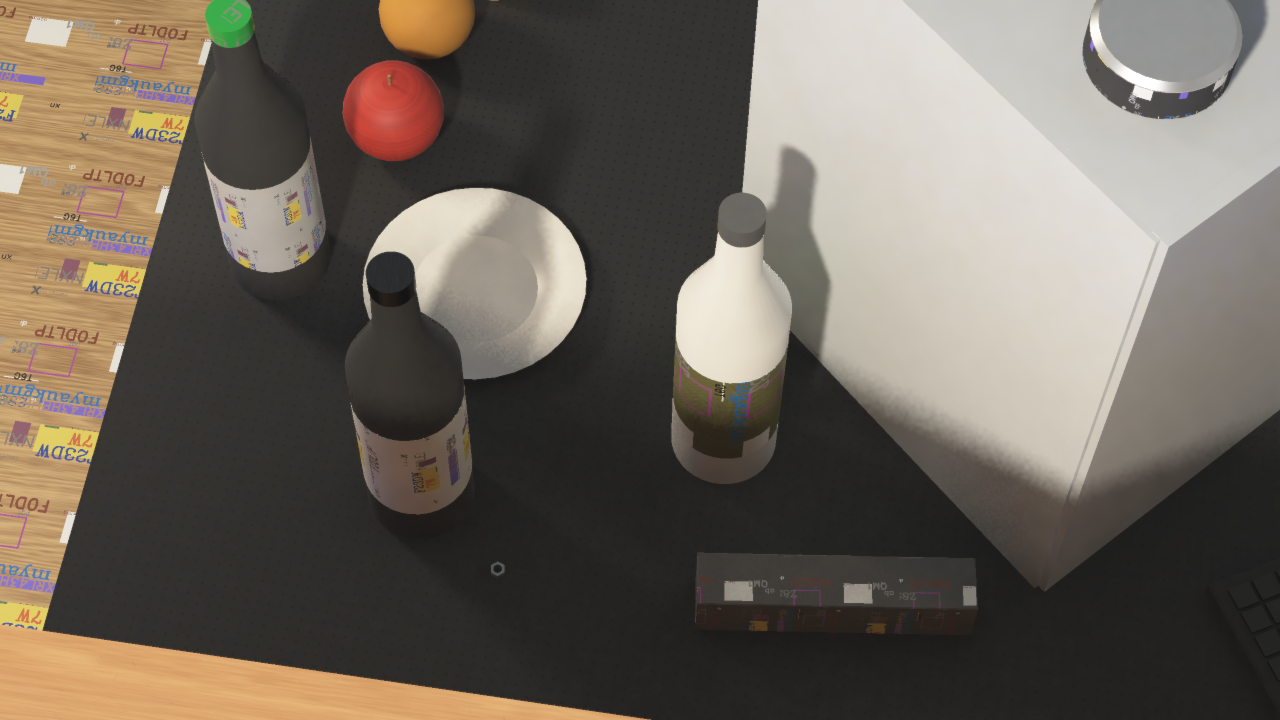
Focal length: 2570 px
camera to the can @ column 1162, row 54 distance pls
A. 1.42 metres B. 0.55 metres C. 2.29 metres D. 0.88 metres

A

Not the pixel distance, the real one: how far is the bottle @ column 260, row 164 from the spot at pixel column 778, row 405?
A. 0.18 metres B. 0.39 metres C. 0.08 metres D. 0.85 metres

B

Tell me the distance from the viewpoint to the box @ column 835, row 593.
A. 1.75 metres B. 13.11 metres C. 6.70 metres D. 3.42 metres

A

